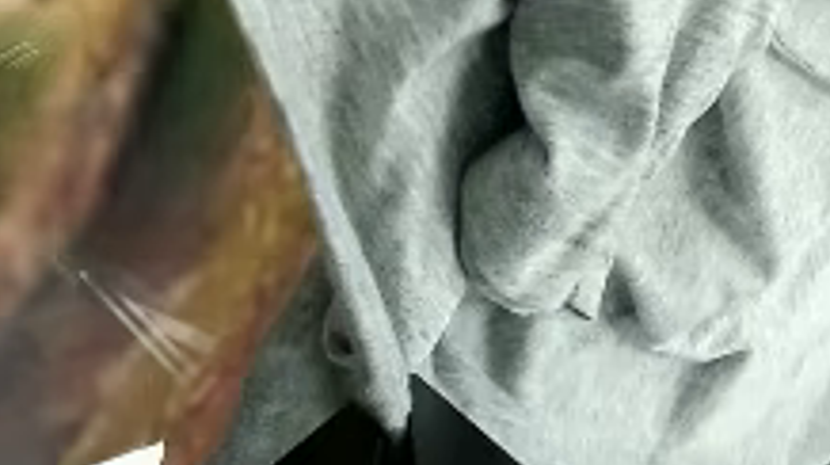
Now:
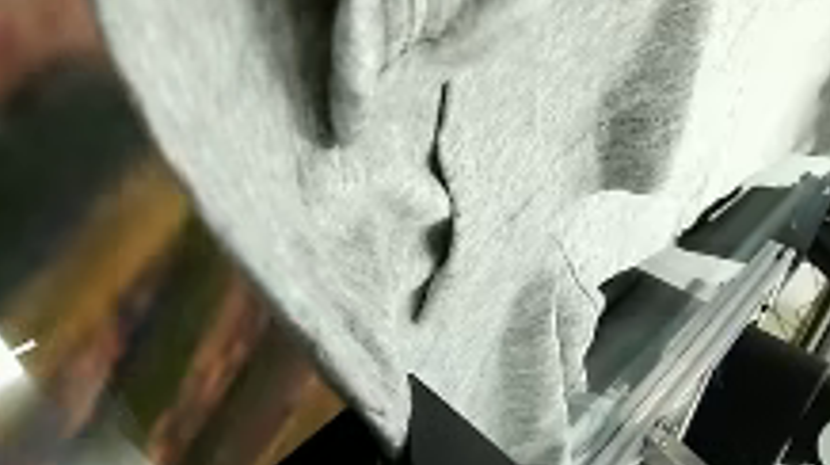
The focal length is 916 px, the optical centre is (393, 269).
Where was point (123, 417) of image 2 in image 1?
out of view
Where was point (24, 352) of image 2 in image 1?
out of view
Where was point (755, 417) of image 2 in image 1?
out of view
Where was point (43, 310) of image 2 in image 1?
out of view
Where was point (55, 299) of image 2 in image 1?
out of view
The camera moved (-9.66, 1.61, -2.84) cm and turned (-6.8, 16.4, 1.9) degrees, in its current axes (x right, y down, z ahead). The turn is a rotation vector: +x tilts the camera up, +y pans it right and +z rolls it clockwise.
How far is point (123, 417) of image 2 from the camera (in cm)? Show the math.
Same point in image 1: out of view, so can't triangulate
Estimated depth ≈ 14.7 cm
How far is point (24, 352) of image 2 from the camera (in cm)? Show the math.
Same point in image 1: out of view, so can't triangulate
Estimated depth ≈ 12.3 cm
